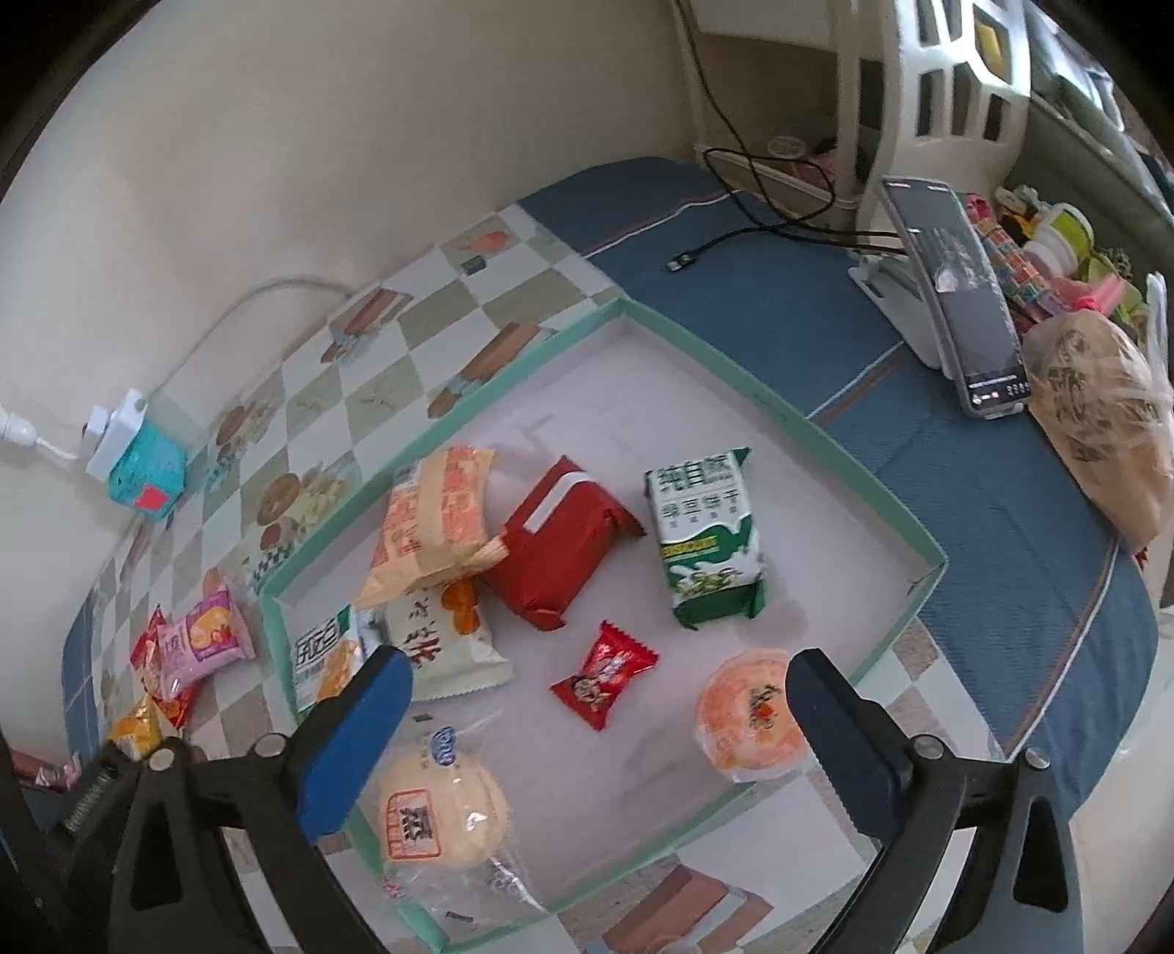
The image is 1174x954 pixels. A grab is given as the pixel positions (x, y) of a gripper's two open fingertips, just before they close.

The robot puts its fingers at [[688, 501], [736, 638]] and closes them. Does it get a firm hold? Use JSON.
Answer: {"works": false, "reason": "finger_hits_object"}

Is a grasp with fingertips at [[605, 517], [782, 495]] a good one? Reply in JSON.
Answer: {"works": false, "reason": "blocked"}

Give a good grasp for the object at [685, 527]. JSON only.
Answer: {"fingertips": [[636, 560], [772, 535]]}

